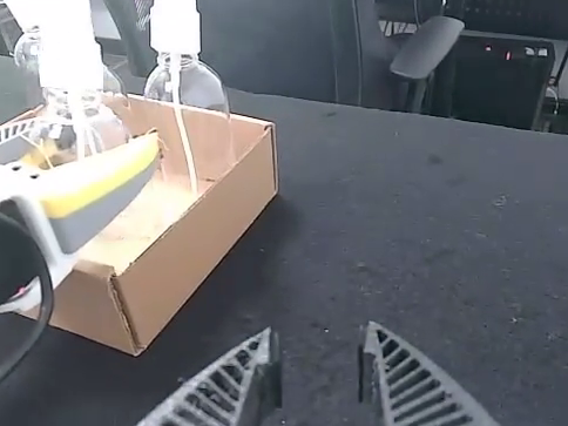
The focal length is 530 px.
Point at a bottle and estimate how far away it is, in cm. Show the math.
Location: (181, 81)
Edges: (157, 100), (220, 80)
Size in pixels = sqrt((220 - 157)^2 + (100 - 80)^2) = 66 px
Real size ≈ 3.4 cm
Distance = focal length * real size / size in pixels = 530 * 3.4 / 66 = 27.3 cm
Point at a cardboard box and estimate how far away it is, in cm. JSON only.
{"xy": [134, 276], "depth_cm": 22.1}
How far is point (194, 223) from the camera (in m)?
0.250
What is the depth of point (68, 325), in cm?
25.1
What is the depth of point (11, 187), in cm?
17.9
